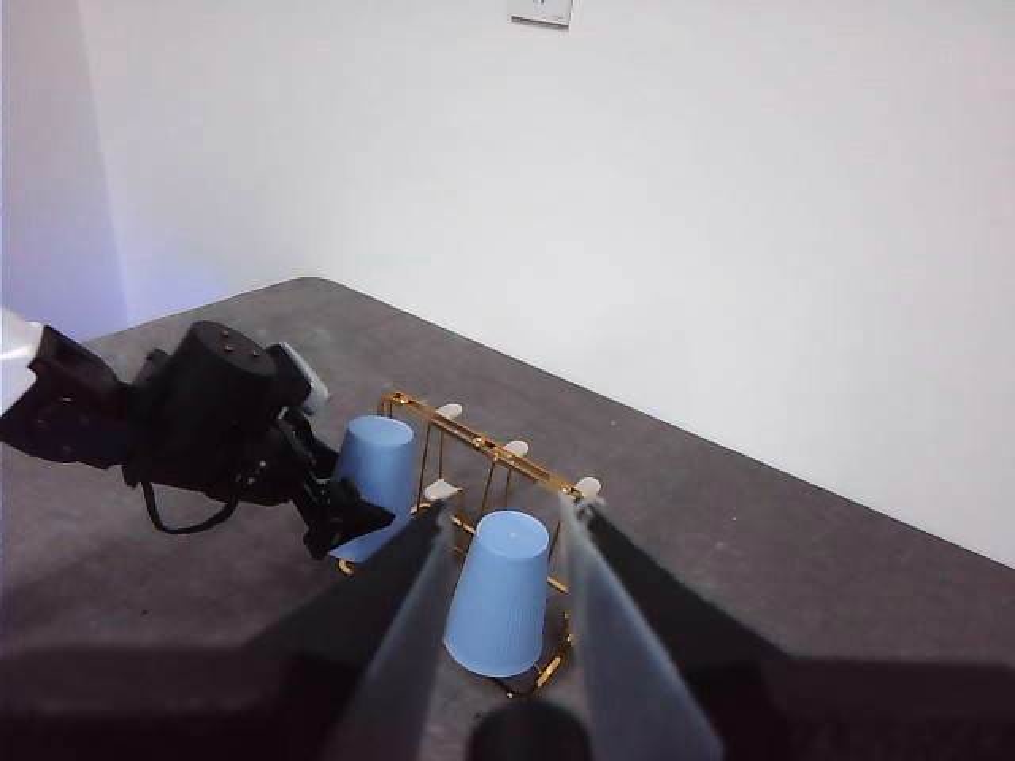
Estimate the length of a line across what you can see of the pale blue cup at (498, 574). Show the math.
Real span ≈ 12.8 cm
Opposite edges: (490, 676), (504, 510)
Span in the image = √((504 - 490)² + (676 - 510)²) = 167 px
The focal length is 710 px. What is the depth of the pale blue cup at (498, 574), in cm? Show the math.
Distance from the camera = focal length × real span / span in the image = 710 × 12.8 / 167 = 54.4 cm
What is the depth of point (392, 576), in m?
0.096
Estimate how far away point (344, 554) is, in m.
0.627
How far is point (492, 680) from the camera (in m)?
0.599
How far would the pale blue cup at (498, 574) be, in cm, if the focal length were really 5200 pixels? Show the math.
Distance from the camera = focal length × real span / span in the image = 5200 × 12.8 / 167 = 398.6 cm
